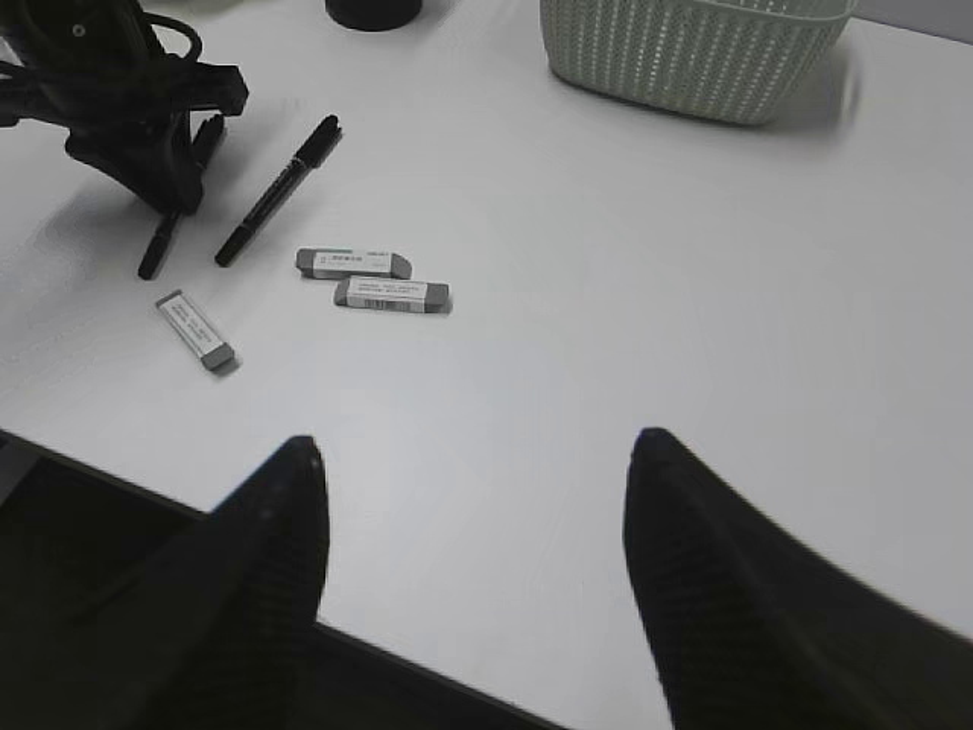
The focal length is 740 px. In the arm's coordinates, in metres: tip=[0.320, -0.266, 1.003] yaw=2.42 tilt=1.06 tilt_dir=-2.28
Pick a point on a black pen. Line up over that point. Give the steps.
Black pen: at (309, 158)
Spot straight below the gripper: (491, 727)
Error right in the image: about -0.107 m
Error up in the image: about 0.320 m
Image right, in the arm's axes = (cos(yaw), sin(yaw)) = (cos(2.42), sin(2.42)) = (-0.751, 0.661)
Image up, in the arm's axes = (-sin(yaw), cos(yaw)) = (-0.661, -0.751)
Move = error right * image right + error up * image up = -0.107 * (-0.751, 0.661) + 0.320 * (-0.661, -0.751) = (-0.131, -0.311) m
New position = tip + move = (0.320, -0.266) + (-0.131, -0.311) = (0.189, -0.577) m
Distance to move = sqrt((-0.131)^2 + (-0.311)^2) = 0.337 m
Lined up already (within 0.02 m)? 0.337 >= 0.02, so no
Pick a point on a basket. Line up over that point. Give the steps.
Basket: at (715, 60)
Spot straight below the gripper: (491, 727)
Error right in the image: about 0.150 m
Error up in the image: about 0.367 m
Image right, in the arm's axes = (cos(yaw), sin(yaw)) = (cos(2.42), sin(2.42)) = (-0.751, 0.661)
Image up, in the arm's axes = (-sin(yaw), cos(yaw)) = (-0.661, -0.751)
Move = error right * image right + error up * image up = 0.150 * (-0.751, 0.661) + 0.367 * (-0.661, -0.751) = (-0.355, -0.176) m
New position = tip + move = (0.320, -0.266) + (-0.355, -0.176) = (-0.035, -0.442) m
Distance to move = sqrt((-0.355)^2 + (-0.176)^2) = 0.396 m
Lined up already (within 0.02 m)? 0.396 >= 0.02, so no
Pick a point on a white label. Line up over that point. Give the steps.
White label: at (180, 312)
Spot straight below the gripper: (491, 727)
Error right in the image: about -0.158 m
Error up in the image: about 0.195 m
Image right, in the arm's axes = (cos(yaw), sin(yaw)) = (cos(2.42), sin(2.42)) = (-0.751, 0.661)
Image up, in the arm's axes = (-sin(yaw), cos(yaw)) = (-0.661, -0.751)
Move = error right * image right + error up * image up = -0.158 * (-0.751, 0.661) + 0.195 * (-0.661, -0.751) = (-0.010, -0.251) m
New position = tip + move = (0.320, -0.266) + (-0.010, -0.251) = (0.310, -0.517) m
Distance to move = sqrt((-0.010)^2 + (-0.251)^2) = 0.251 m
Lined up already (within 0.02 m)? 0.251 >= 0.02, so no
